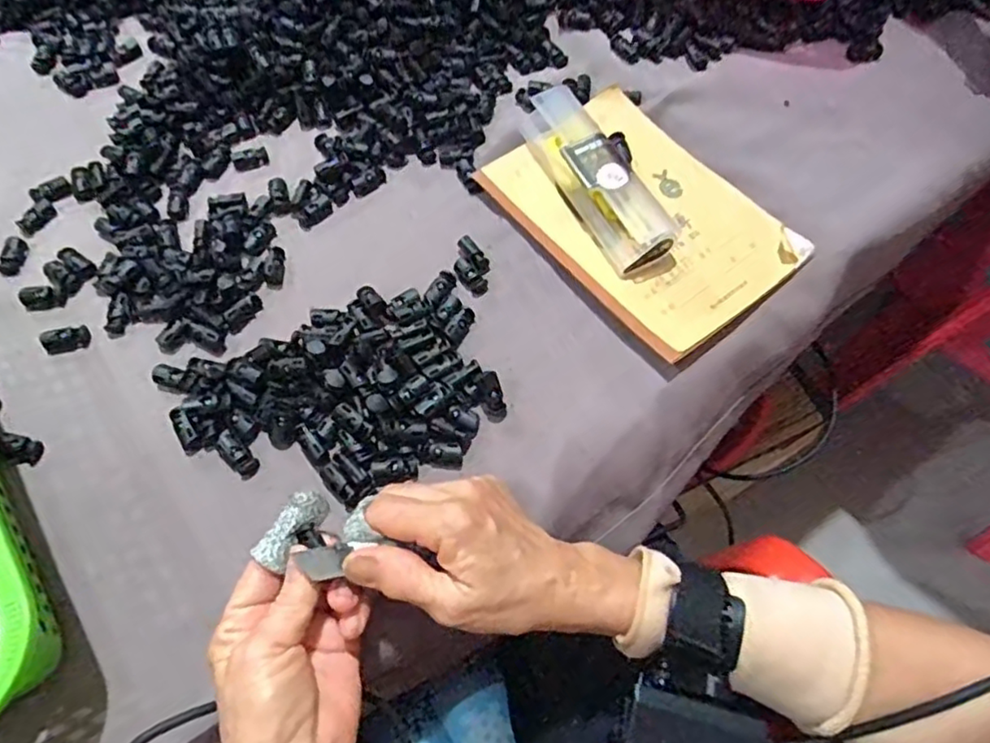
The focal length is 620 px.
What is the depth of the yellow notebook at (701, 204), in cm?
45.1
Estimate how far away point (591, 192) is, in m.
0.428
